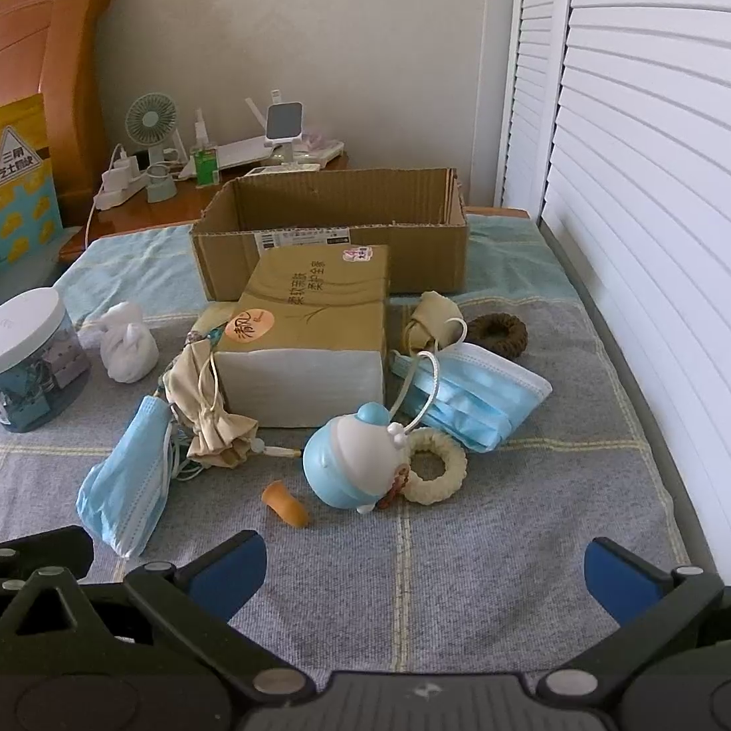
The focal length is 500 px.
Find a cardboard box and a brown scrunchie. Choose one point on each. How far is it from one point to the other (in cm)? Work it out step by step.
Cardboard box: pixel (412, 212), depth: about 47.0 cm
Brown scrunchie: pixel (501, 332), depth: about 33.8 cm
Difference across the image: about 16.5 cm
Depth difference = 47.0 - 33.8 = 13.2 cm
Total distance = sqrt(difference across the image^2 + depth difference^2) = sqrt(16.5^2 + 13.2^2) = 21.1 cm
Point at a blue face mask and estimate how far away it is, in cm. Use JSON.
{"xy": [120, 503], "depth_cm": 22.2}
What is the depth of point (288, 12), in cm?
71.0
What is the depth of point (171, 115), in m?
0.672
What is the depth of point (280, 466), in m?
0.273
